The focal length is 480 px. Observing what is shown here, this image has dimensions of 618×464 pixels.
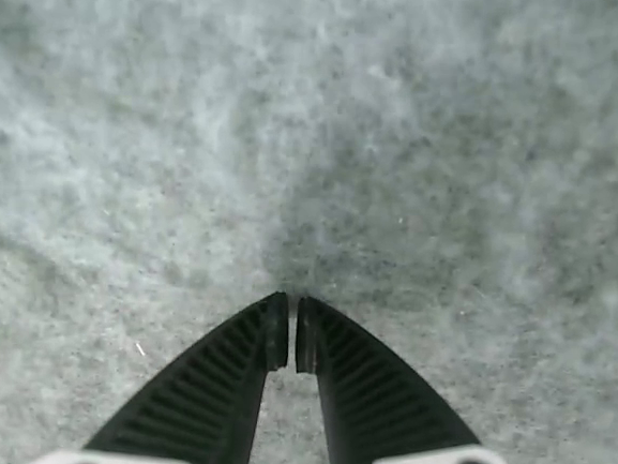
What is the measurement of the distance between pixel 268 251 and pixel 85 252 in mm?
45

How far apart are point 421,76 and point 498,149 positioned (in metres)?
0.022

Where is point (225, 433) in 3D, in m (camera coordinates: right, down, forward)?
(-0.014, 0.035, 0.085)

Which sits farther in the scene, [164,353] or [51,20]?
[164,353]

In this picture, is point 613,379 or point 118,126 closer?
point 118,126

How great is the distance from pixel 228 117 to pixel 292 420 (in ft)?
0.299

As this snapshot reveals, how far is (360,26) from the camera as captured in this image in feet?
0.286

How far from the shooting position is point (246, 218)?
11.0 centimetres

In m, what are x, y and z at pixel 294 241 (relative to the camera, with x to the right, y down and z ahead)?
(-0.003, 0.002, 0.112)

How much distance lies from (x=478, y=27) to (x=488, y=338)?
0.075m

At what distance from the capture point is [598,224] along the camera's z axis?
0.102 metres

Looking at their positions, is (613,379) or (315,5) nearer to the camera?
(315,5)

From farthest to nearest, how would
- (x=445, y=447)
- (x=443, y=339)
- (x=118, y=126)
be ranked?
(x=443, y=339) → (x=118, y=126) → (x=445, y=447)

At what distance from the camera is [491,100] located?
9.1cm

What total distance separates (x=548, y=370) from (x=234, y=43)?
4.35 inches

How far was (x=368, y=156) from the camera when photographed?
100 millimetres

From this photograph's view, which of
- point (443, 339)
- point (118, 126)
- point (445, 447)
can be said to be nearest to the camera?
point (445, 447)

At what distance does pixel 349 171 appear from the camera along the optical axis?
4.01 inches

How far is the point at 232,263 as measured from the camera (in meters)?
0.117

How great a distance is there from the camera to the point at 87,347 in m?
0.137

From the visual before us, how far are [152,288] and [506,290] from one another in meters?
0.087

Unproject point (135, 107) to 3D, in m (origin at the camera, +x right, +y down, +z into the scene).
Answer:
(-0.035, -0.025, 0.100)

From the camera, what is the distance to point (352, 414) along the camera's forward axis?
0.294ft
